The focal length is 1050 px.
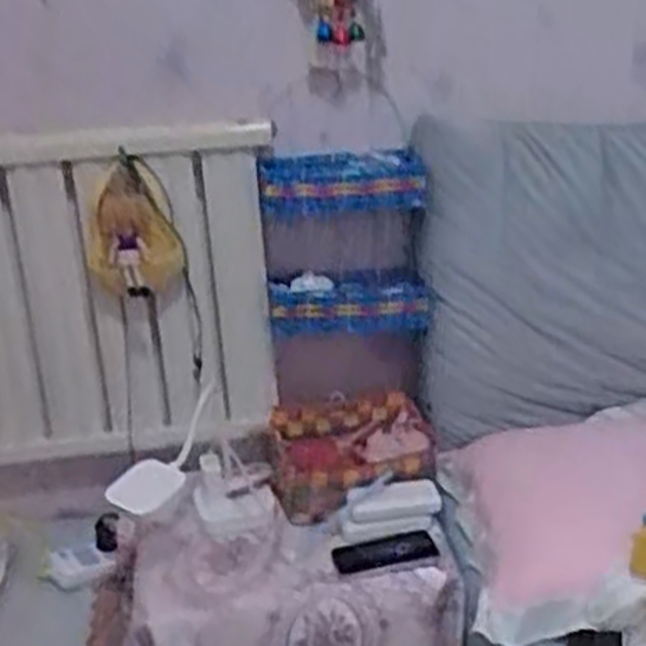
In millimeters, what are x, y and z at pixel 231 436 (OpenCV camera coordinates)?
(-135, 169, 1561)

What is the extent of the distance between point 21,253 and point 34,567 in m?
0.468

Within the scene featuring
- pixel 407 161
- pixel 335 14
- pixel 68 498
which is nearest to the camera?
pixel 335 14

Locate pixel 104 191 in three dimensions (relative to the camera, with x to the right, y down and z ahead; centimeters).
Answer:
(-27.3, -16.6, 133.5)

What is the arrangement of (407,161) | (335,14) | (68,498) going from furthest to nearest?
(68,498), (407,161), (335,14)

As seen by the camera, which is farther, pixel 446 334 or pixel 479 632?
pixel 446 334

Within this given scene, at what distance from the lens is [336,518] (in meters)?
1.528

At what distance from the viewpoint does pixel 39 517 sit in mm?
1554

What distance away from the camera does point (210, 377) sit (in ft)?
4.959

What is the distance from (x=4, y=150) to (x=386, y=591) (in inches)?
29.47

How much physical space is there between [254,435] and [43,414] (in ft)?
0.993

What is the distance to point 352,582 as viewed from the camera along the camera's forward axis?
4.621 ft

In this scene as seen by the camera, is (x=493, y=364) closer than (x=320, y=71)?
No

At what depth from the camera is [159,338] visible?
4.748ft

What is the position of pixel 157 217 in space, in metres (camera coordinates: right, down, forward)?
(-0.213, -0.137, 1.373)

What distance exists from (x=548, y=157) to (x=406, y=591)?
62.1cm

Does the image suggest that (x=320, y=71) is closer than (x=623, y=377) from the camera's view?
Yes

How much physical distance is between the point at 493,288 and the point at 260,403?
0.382 meters

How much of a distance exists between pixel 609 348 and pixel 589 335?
0.042 metres

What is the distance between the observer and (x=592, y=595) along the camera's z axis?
1301 millimetres

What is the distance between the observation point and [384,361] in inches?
61.11

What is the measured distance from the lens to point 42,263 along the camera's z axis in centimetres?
138.8

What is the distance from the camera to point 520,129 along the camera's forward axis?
4.732ft
